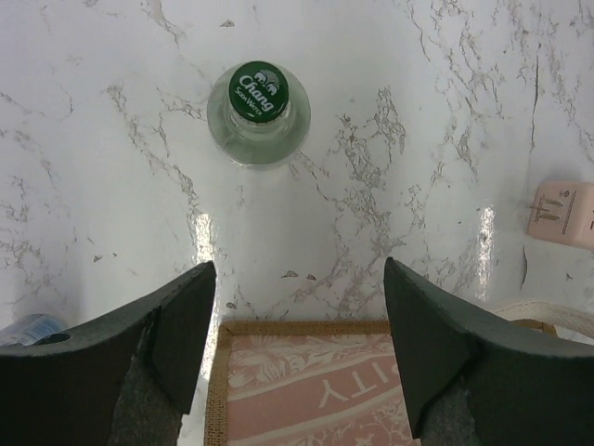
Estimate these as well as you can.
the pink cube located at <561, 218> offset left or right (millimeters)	right: 236
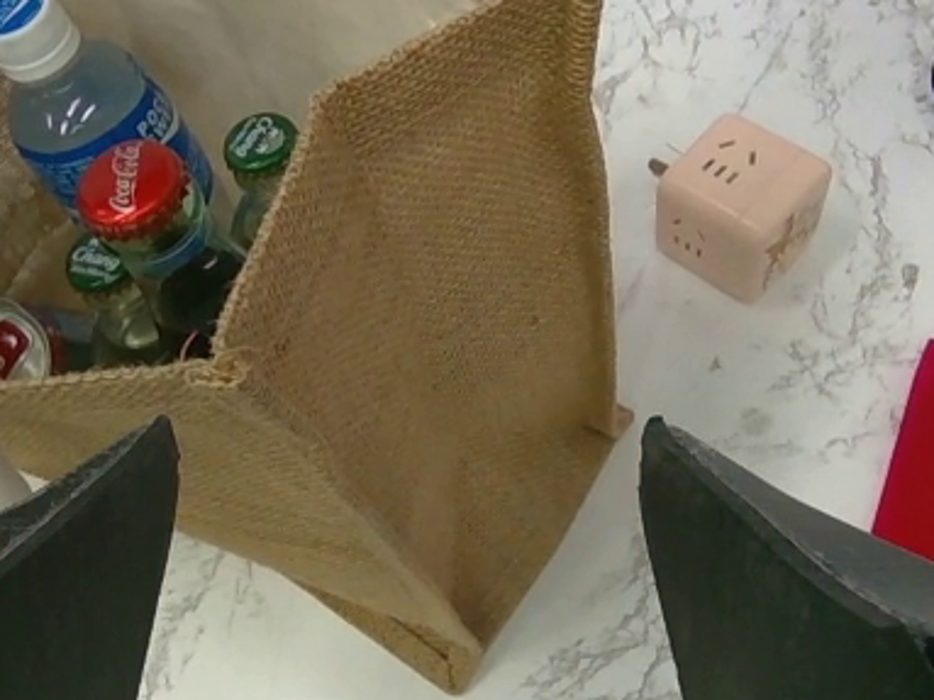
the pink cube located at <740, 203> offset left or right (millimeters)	right: 144
